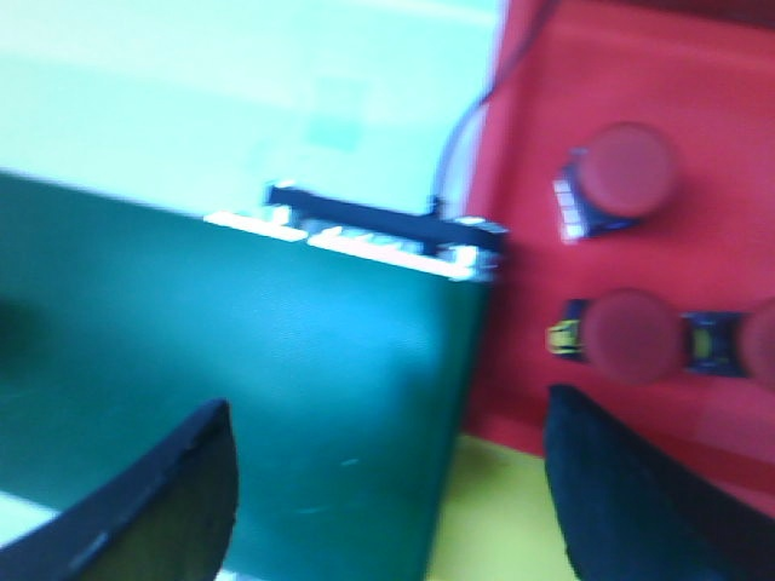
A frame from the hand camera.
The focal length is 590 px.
Query: Distance the end effector must still advance to come level with the red button @ <631, 329>?
Result: 113 millimeters
Query: how far r the fingers from the red tray @ <690, 75>
Result: 283 millimeters
Query: Relative to the gripper, how far over to the left or right is the red button @ <631, 329>?
Result: 92 millimeters right
